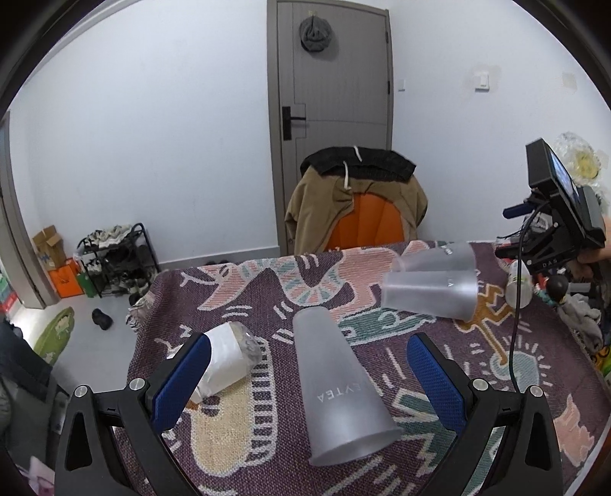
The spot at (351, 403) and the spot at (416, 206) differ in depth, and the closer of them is the spot at (351, 403).
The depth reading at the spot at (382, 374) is 0.267 meters.
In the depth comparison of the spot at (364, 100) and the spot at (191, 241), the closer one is the spot at (364, 100).
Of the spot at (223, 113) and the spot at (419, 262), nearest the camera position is the spot at (419, 262).
